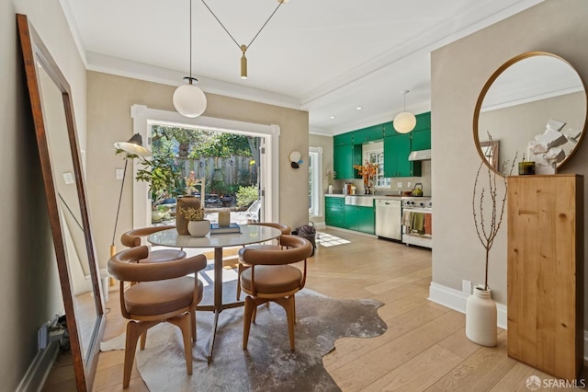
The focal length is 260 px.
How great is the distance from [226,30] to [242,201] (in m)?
5.65

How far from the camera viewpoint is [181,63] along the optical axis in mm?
3365

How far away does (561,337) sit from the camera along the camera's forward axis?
1.59m

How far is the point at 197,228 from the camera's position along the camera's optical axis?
2031 millimetres

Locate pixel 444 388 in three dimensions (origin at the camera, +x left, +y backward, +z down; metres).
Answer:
(-0.87, -1.51, 1.12)

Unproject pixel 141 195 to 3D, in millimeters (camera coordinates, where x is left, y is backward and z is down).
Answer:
(1979, -3365, -6)

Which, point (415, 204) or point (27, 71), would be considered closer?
point (27, 71)

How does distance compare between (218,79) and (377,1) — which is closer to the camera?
(377,1)

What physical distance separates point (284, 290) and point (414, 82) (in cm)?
365

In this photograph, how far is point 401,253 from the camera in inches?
180

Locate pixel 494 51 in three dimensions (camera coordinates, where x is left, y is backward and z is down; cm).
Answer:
(-170, -221, -122)

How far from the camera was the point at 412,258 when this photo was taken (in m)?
4.28

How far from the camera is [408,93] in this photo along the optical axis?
4371 millimetres

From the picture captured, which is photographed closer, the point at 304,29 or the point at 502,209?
the point at 502,209

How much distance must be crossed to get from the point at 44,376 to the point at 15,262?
0.75 meters

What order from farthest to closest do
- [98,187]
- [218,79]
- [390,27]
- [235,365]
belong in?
[218,79] → [98,187] → [390,27] → [235,365]

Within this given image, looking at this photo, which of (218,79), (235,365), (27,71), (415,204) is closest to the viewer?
(27,71)

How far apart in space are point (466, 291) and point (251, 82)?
377 cm

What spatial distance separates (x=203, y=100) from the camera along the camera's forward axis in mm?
2486

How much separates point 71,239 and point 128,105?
217cm

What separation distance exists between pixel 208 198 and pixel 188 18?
577 centimetres

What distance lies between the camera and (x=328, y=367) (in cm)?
169

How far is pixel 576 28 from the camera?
1.78m
